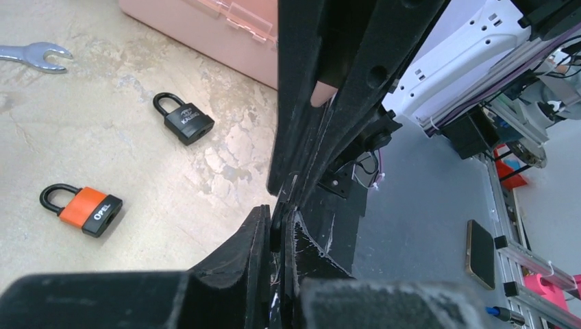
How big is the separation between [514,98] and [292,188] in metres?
1.46

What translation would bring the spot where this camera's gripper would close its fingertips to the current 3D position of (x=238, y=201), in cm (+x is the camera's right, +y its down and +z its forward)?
(-7.5, 2.6, 28.4)

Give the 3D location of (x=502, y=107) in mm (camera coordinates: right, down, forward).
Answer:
(836, -238, 1174)

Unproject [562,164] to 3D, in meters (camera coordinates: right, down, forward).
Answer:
(2.140, -0.018, 2.326)

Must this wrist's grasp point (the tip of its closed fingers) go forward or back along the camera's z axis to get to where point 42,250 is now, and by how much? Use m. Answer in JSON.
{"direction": "forward", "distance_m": 0.146}

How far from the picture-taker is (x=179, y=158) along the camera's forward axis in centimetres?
41.7

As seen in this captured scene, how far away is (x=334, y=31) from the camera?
4.63 inches

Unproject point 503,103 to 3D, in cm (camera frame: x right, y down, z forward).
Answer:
(85.3, -25.9, 119.4)

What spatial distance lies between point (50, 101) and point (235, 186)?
10.11 inches

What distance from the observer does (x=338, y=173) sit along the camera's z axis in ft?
1.78

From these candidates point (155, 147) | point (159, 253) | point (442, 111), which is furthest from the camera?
point (442, 111)

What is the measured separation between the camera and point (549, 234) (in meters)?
2.12

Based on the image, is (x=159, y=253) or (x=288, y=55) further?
(x=159, y=253)

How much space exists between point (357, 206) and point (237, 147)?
0.787 feet

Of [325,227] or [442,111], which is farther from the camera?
[442,111]

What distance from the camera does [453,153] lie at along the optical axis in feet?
2.72

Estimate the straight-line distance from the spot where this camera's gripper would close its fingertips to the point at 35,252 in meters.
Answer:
0.29

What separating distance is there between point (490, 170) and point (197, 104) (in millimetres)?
871

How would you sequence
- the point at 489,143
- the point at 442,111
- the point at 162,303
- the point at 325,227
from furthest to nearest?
1. the point at 489,143
2. the point at 442,111
3. the point at 325,227
4. the point at 162,303

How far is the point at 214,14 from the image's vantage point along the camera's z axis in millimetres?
452

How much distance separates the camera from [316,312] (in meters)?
0.03

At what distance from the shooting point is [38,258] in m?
0.29

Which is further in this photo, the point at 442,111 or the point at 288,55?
the point at 442,111

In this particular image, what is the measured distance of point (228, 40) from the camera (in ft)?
1.62

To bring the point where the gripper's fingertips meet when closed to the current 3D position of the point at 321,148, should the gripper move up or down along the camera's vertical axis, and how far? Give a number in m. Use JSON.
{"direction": "up", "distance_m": 0.033}

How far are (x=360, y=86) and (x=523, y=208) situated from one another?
2983mm

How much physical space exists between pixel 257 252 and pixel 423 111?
32.00 inches
